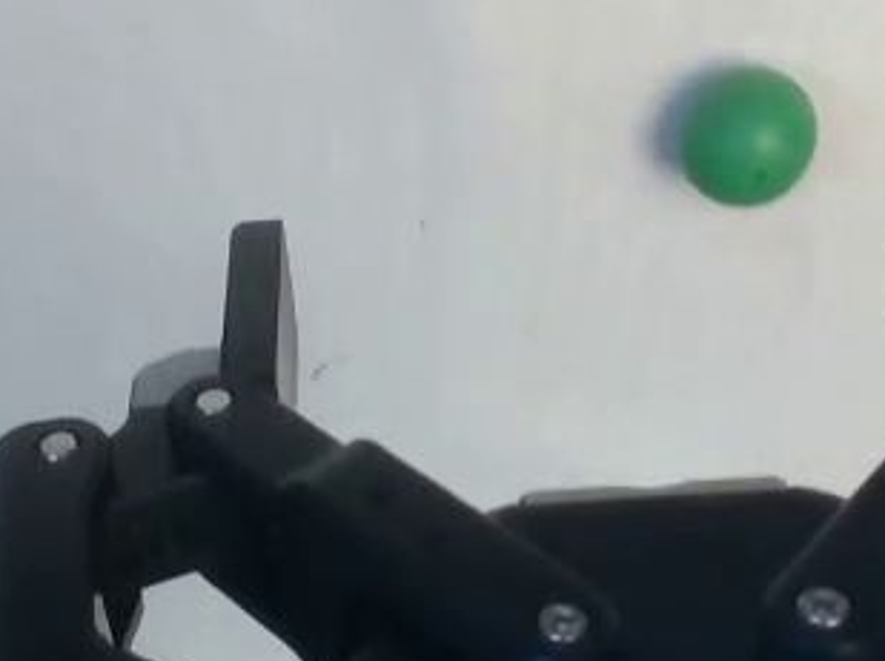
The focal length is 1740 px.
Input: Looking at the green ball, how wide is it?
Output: 4.0 centimeters
